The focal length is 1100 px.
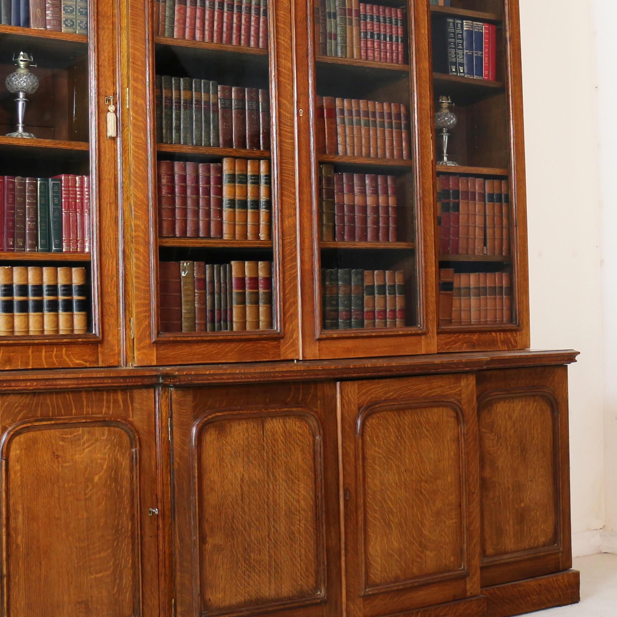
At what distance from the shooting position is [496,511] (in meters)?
3.50

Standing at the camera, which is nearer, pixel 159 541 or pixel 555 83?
pixel 159 541

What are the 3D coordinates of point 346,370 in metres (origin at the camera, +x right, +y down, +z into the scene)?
(0.10, 0.17, 3.03)

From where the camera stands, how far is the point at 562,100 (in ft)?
14.4

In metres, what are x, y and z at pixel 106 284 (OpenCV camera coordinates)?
(-0.52, -0.06, 2.84)

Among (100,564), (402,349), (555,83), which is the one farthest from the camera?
(555,83)

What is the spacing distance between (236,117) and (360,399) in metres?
0.85

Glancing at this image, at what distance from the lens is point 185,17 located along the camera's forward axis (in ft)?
9.68

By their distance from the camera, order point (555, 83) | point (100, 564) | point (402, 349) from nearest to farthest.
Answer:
point (100, 564), point (402, 349), point (555, 83)

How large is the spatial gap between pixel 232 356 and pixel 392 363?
47 cm

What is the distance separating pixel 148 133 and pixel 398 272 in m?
0.93

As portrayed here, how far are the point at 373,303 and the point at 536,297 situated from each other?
118 cm

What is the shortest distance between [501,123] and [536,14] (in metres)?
0.78

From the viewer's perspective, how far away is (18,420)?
2595mm

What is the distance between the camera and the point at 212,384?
279 cm

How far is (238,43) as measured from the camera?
303cm

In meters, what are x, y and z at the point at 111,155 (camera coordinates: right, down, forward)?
(-0.51, -0.40, 2.84)

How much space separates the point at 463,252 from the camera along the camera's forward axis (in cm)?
363

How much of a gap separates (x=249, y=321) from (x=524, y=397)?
104 centimetres

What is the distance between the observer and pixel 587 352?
14.5ft

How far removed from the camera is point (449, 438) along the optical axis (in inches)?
128

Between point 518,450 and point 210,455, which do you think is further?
point 518,450

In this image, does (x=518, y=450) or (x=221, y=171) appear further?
(x=518, y=450)
